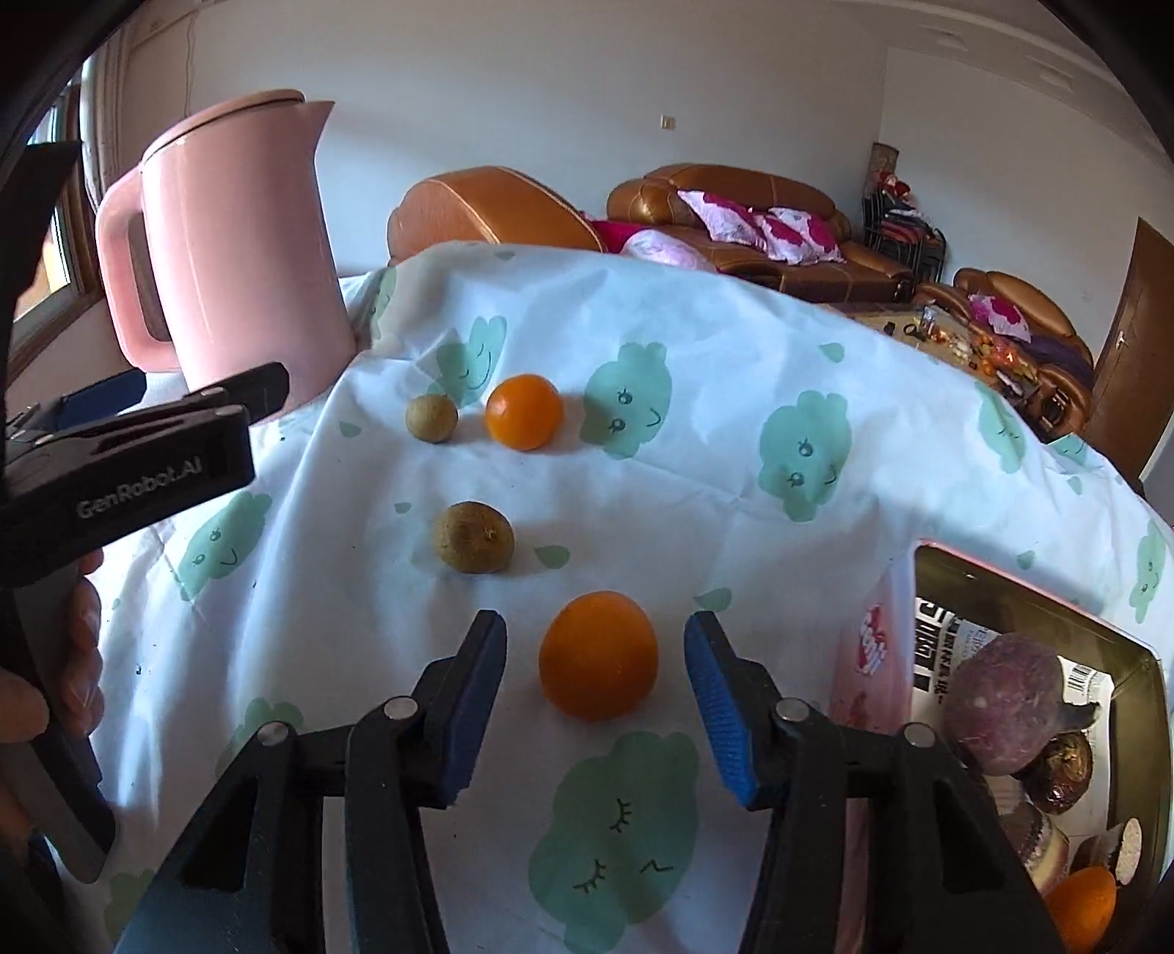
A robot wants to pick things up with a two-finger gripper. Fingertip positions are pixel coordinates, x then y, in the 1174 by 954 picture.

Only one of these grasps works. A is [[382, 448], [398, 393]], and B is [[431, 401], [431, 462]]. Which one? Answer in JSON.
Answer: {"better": "B", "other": "misses"}

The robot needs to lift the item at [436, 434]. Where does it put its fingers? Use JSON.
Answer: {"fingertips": [[401, 453], [469, 409]]}

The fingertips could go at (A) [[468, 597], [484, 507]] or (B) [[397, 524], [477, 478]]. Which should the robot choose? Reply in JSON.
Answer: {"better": "A", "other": "misses"}

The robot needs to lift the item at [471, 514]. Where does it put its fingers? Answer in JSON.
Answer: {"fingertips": [[403, 551], [553, 542]]}

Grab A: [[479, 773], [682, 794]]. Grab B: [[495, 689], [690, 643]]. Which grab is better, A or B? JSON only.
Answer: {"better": "B", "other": "misses"}

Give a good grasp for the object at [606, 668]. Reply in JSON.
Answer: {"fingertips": [[506, 654], [686, 675]]}

